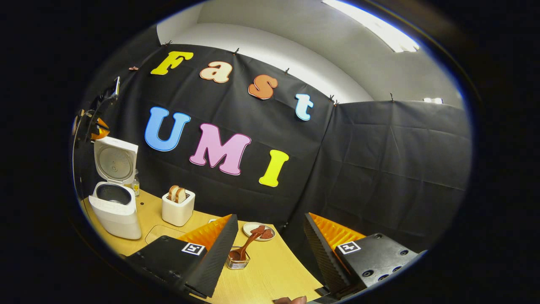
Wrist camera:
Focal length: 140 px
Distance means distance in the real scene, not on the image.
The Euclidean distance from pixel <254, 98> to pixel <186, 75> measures 61 cm.
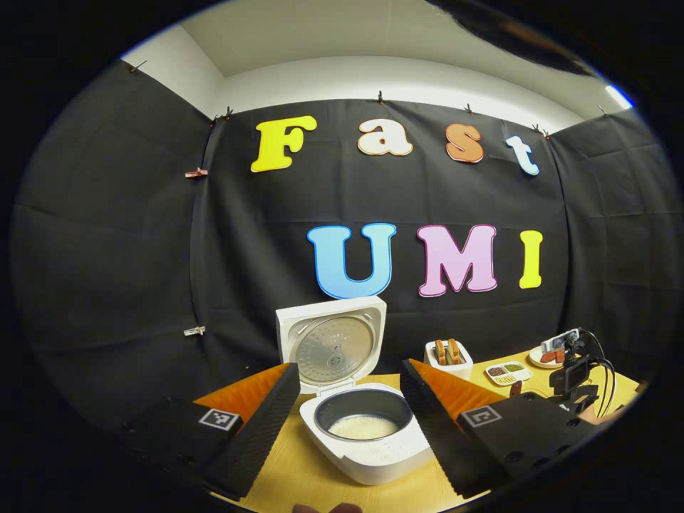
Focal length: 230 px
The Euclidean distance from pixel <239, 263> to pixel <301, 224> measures 31 cm.
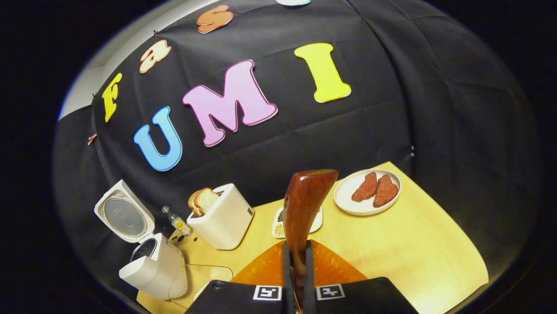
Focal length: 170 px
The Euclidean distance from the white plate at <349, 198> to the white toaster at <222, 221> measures 38 cm.
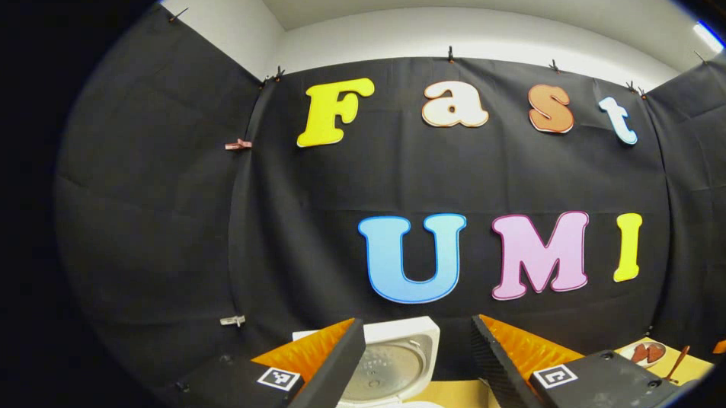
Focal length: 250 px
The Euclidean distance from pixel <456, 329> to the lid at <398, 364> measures 40 cm.
